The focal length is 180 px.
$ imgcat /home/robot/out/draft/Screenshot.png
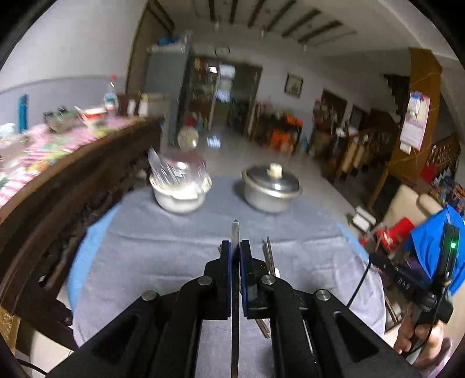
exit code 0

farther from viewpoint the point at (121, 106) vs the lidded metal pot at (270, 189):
the point at (121, 106)
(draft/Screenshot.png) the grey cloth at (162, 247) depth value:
39.6 cm
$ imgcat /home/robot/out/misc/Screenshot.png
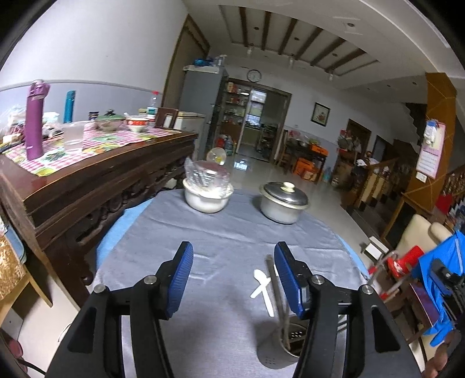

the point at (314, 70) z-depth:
314.7 cm
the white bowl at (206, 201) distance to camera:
58.7 cm
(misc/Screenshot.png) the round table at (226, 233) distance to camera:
55.2 cm
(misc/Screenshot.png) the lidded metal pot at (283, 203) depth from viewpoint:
62.9 cm
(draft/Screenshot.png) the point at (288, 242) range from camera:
50.4 cm
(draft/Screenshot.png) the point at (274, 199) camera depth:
57.1 cm
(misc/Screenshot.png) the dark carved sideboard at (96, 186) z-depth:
33.4 cm
